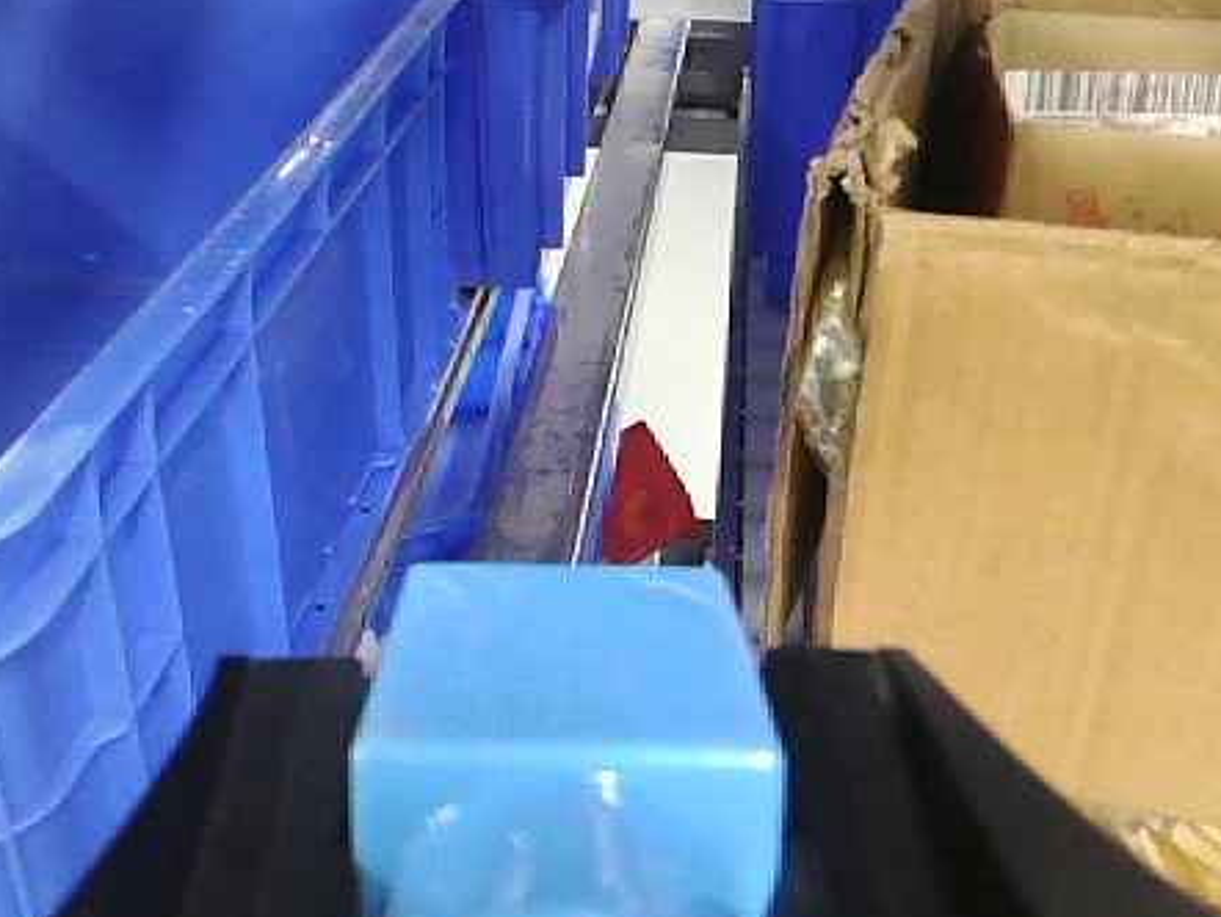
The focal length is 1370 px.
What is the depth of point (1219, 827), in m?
0.362
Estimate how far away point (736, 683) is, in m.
0.098
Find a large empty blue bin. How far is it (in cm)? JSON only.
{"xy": [92, 459], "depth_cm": 27.2}
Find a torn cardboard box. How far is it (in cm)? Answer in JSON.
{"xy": [1111, 459], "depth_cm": 32.0}
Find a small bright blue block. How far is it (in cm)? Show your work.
Location: (559, 691)
Edge pixels: (372, 701), (780, 758)
Size in pixels = sqrt((780 - 372)^2 + (758 - 701)^2) = 412 px
Physical size: about 2.8 cm
Distance = focal length * physical size / size in pixels = 1370 * 2.8 / 412 = 9.3 cm
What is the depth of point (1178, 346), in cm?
30.4
